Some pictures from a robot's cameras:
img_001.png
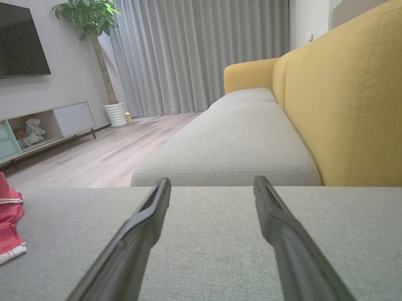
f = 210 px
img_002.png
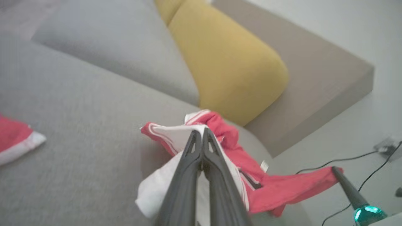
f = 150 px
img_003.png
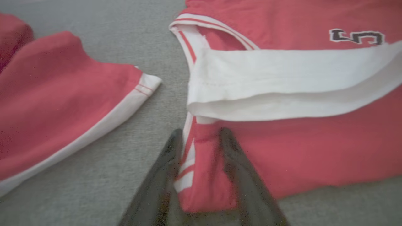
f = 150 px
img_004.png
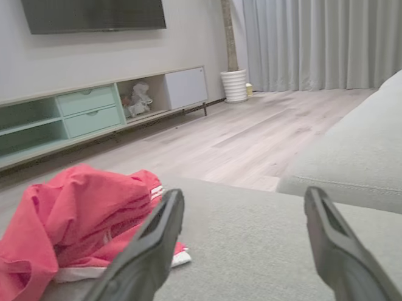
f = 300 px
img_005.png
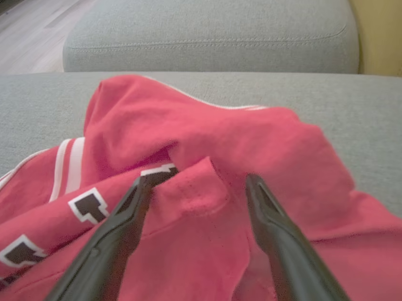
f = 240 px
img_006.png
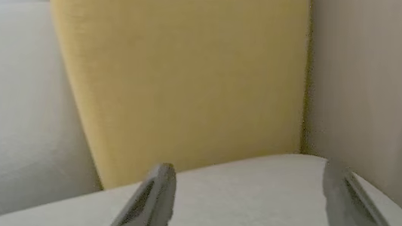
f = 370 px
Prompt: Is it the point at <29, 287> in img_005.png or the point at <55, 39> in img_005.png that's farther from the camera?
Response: That's the point at <55, 39> in img_005.png.

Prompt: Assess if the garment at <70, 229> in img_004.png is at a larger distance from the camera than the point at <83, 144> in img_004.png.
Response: No

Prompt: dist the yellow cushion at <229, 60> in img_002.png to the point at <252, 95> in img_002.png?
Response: That's roughly 0.20 m.

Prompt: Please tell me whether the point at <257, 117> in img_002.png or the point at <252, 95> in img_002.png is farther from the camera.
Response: The point at <257, 117> in img_002.png is the farther one.

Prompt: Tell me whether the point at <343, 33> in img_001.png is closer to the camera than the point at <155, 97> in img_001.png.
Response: Yes

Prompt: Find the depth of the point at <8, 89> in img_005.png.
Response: Roughly 0.30 m from the viewpoint.

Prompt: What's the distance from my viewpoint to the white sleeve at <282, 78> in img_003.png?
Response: 0.10 m from the camera.

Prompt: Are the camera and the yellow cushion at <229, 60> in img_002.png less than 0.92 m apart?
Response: Yes

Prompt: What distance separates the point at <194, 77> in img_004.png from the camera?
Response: I'd estimate 2.96 m.

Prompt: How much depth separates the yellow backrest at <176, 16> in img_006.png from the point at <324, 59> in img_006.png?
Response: Approximately 0.08 m.

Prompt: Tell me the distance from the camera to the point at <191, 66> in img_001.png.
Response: Roughly 3.65 m from the viewpoint.

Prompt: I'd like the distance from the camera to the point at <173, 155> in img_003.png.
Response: Close to 0.08 m.

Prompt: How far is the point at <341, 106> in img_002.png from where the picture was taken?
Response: It's about 0.73 m away.

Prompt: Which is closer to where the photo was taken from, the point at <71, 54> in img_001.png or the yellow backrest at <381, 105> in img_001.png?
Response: the yellow backrest at <381, 105> in img_001.png

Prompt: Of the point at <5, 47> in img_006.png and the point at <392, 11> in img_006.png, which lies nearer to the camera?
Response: The point at <392, 11> in img_006.png, it seems.

